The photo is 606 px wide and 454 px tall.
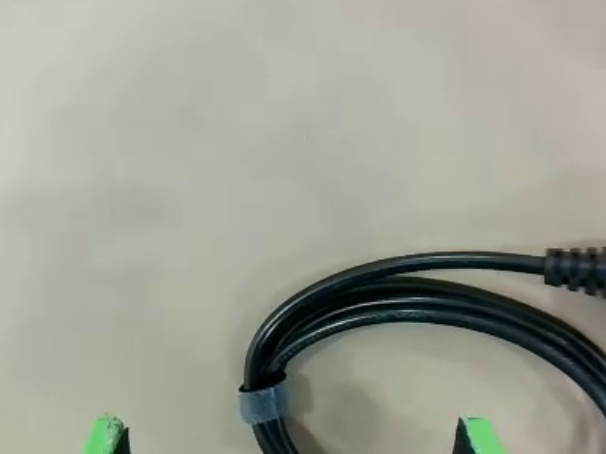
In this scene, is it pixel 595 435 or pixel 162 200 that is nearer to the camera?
pixel 595 435

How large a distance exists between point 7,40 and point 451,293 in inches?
9.51

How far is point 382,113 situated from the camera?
8.11 inches

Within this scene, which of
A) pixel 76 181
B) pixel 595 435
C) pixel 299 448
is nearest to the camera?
pixel 595 435

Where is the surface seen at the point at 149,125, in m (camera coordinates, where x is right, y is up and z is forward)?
(-0.064, 0.044, 0.233)

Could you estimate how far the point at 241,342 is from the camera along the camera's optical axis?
0.227 metres

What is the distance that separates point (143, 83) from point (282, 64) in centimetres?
6.2

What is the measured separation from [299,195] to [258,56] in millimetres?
58

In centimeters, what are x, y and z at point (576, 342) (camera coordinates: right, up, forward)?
(9.6, -3.8, 18.1)

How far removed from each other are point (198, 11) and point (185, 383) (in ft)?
0.516

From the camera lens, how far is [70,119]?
0.245 meters

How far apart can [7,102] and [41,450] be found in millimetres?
181

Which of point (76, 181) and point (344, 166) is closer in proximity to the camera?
point (344, 166)

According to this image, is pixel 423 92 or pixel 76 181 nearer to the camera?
pixel 423 92

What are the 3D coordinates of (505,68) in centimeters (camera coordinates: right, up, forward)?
(7.2, 5.8, 19.2)

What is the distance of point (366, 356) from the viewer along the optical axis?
212mm

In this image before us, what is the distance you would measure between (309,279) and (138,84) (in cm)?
11.0

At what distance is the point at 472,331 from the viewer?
201mm

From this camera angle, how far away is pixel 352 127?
0.688 ft

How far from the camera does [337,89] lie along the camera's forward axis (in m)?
0.210

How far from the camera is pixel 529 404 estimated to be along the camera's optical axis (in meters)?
0.195

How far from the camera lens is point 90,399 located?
0.250 metres

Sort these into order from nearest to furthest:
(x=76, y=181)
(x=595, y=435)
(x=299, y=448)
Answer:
1. (x=595, y=435)
2. (x=299, y=448)
3. (x=76, y=181)
